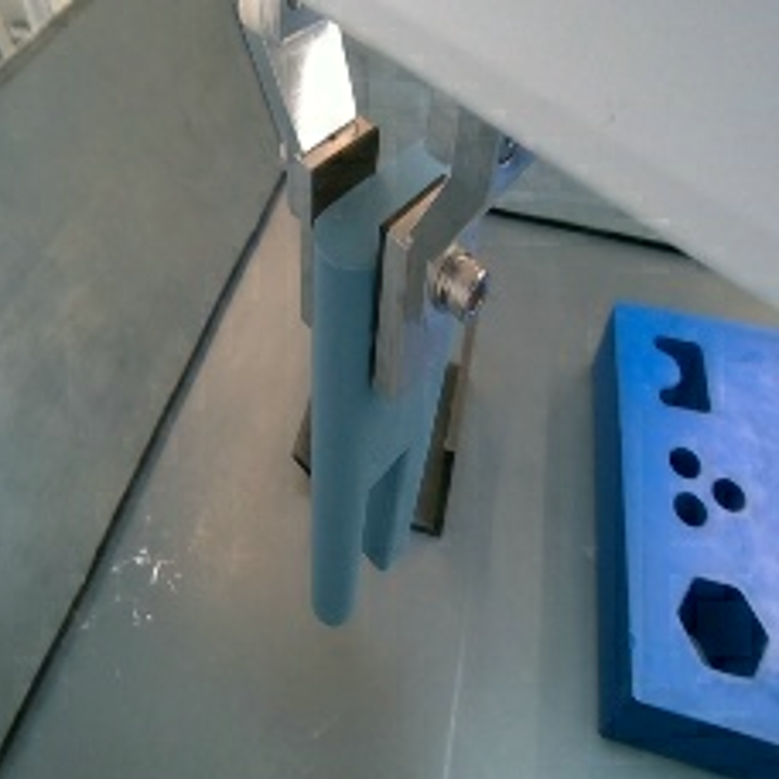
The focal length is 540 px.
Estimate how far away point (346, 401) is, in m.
0.146
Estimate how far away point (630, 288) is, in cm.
47.5
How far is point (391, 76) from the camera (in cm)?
54.3
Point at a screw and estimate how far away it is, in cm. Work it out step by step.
Position in the image: (462, 285)
Opposite edges: (439, 270), (484, 300)
Apparent size = √((484 − 439)² + (300 − 270)²) = 54 px
Real size ≈ 1.1 cm
Distance from the camera = focal length × real size / apparent size = 540 × 1.1 / 54 = 11.0 cm
